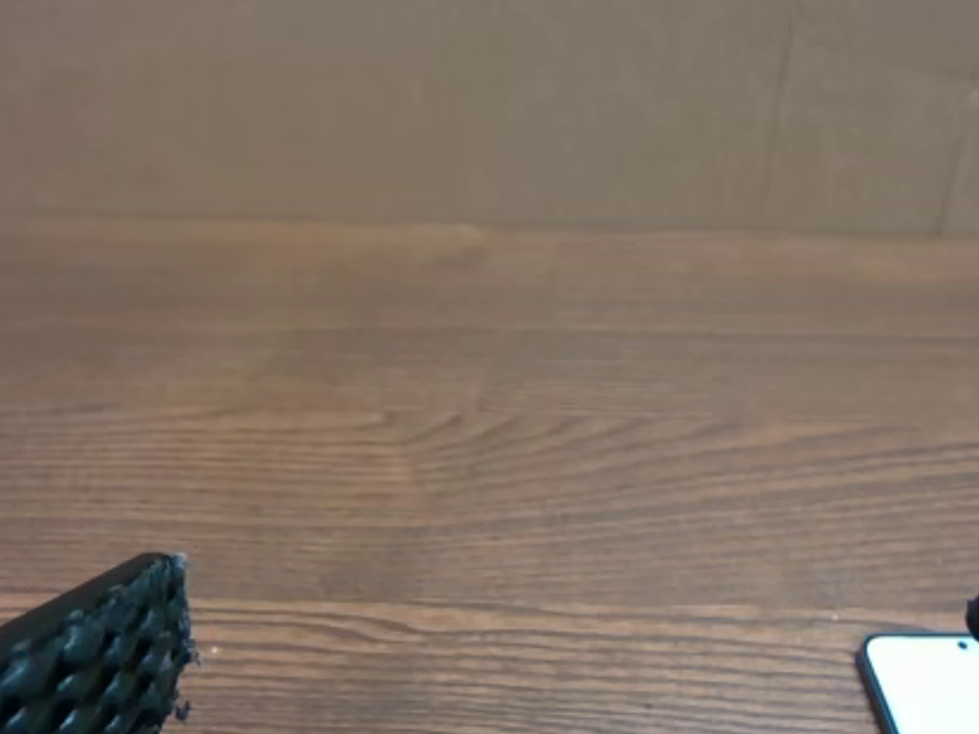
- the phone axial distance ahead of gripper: 10.4 centimeters.
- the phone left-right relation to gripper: Right.
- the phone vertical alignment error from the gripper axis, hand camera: Down by 15.6 centimeters.
